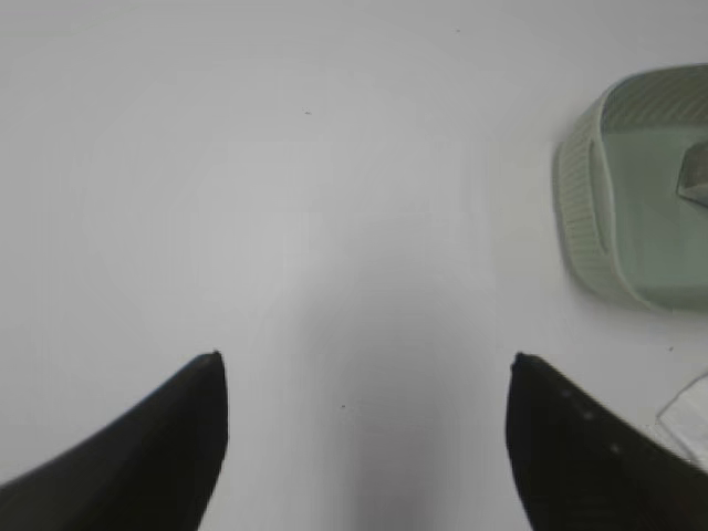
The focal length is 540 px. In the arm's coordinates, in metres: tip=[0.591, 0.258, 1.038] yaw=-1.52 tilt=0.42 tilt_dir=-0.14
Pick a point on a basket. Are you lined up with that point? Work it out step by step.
Basket: at (592, 211)
Going straight down, the gripper lands at: (330, 314)
Gap right in the picture ≈ 0.158 m
Gap up in the picture ≈ 0.068 m
Picture right, in the arm's axes = (cos(yaw), sin(yaw)) = (cos(-1.52), sin(-1.52)) = (0.051, -0.999)
Picture up, in the arm's axes = (-sin(yaw), cos(yaw)) = (0.999, 0.051)
Move = gap right · picture right + gap up · picture up = 0.158 · (0.051, -0.999) + 0.068 · (0.999, 0.051) = (0.076, -0.154) m
Goal = tip + move = (0.591, 0.258) + (0.076, -0.154) = (0.667, 0.104) m
Distance to move = √(0.076² + (-0.154)²) = 0.172 m
Lined up (within 0.02 m)? 0.172 ≥ 0.02, so no
